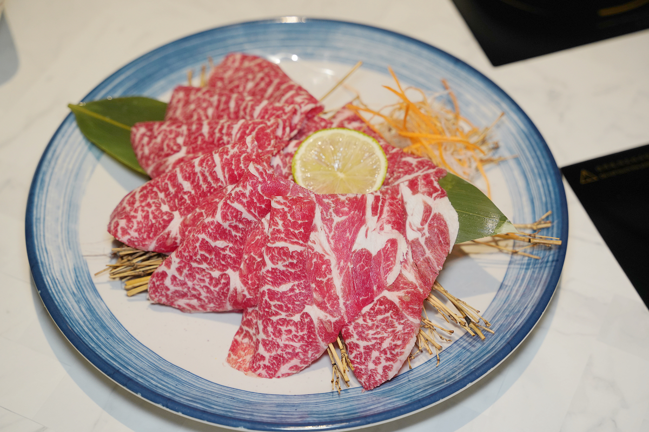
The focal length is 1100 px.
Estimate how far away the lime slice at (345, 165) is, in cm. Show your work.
Endpoints: (292, 161), (387, 161)
True span ≈ 5.2 cm
Span in pixels = 387 - 292 = 95 px
Depth = focal length × true span / span in pixels = 1100 × 5.2 / 95 = 60.2 cm
